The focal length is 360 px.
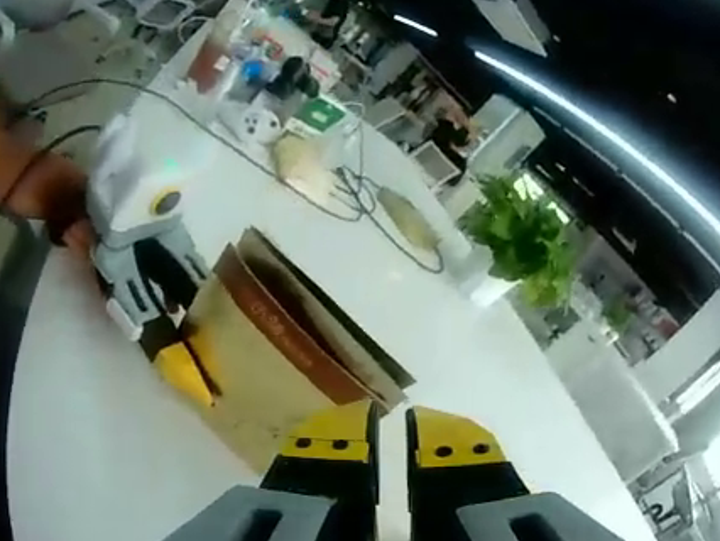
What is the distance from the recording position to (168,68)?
59.7 cm

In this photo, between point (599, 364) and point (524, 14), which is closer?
point (599, 364)

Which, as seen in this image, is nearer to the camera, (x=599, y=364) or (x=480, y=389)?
(x=480, y=389)

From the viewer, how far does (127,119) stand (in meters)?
0.19

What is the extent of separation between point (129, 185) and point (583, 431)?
3.533 feet

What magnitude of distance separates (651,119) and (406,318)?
3702 mm

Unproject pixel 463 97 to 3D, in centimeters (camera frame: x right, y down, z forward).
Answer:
(168.3, -286.8, 529.8)

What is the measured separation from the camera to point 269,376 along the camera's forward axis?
204 mm

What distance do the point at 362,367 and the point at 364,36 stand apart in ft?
21.51

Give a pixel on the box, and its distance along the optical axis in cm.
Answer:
[272,350], 19.5 cm

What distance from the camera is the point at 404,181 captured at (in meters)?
1.30

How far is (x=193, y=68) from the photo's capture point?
0.59 metres

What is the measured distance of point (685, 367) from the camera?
10.407ft

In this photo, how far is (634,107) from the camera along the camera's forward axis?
102.15 inches

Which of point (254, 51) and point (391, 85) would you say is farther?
point (391, 85)

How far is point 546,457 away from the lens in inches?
21.90

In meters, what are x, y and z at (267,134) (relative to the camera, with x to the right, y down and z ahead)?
(-0.188, -0.263, 0.660)

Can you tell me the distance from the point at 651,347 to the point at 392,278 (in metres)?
5.77
